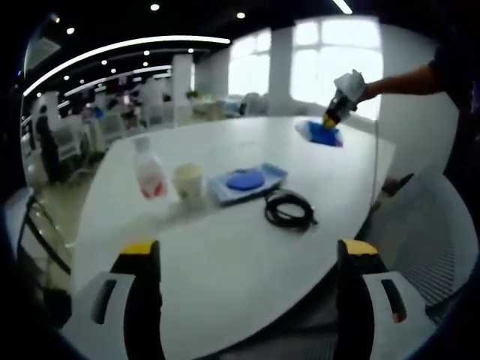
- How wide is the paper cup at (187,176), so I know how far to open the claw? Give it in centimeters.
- My estimate is 6.2 centimeters.
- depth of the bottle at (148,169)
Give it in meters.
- Depth: 0.244 meters.
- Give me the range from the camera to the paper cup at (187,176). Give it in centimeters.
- It's roughly 32.6 centimeters from the lens.
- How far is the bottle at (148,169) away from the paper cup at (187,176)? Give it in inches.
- Straight line: 3.7 inches.
